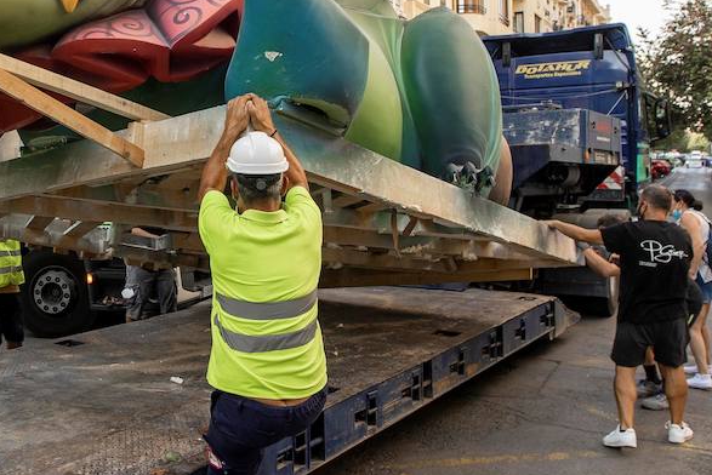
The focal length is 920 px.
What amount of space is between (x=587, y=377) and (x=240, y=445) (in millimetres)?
4761

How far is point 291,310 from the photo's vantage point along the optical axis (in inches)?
113

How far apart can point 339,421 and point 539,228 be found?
1759 mm

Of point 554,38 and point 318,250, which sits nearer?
point 318,250

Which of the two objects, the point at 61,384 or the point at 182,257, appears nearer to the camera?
the point at 61,384

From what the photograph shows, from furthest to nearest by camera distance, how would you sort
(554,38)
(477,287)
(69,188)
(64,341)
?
(554,38) > (477,287) > (64,341) > (69,188)

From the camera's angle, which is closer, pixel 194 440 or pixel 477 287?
pixel 194 440

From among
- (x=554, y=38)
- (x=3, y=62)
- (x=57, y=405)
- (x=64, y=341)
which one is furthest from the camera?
(x=554, y=38)

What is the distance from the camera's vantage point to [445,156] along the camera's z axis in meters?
4.27

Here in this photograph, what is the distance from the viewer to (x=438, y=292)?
8.08 m

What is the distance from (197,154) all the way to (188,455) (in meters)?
1.23

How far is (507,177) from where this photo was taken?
5.12 metres

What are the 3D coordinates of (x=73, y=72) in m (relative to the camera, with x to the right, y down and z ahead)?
(-0.96, -0.56, 2.98)

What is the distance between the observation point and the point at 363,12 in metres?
4.19

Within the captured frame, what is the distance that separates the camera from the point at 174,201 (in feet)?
12.3

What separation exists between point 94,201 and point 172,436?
1.01 metres

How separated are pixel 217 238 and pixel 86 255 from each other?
257cm

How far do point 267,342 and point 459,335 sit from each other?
10.9ft

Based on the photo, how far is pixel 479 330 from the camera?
621cm

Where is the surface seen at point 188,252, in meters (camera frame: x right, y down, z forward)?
(-0.98, 0.09, 5.33)

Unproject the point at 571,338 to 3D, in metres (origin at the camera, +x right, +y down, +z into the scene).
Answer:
(1.85, 0.86, 8.77)

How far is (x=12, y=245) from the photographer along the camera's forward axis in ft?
20.3

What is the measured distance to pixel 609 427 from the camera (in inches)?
231
